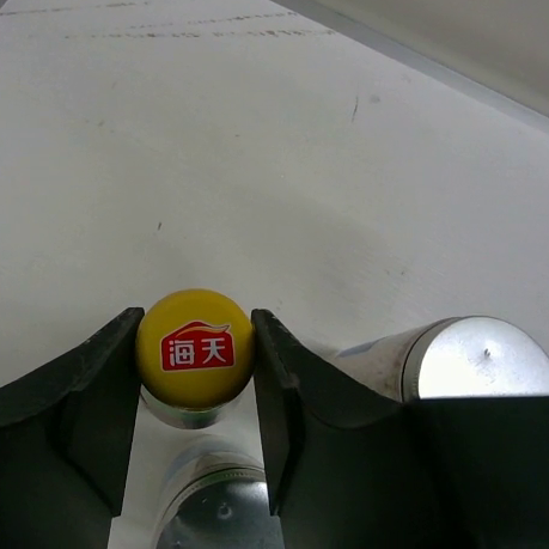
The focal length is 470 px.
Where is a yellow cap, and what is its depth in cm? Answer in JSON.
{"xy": [195, 334], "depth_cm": 12.4}
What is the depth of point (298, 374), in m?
0.090
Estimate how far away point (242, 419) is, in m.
0.301
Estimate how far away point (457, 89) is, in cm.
38.8
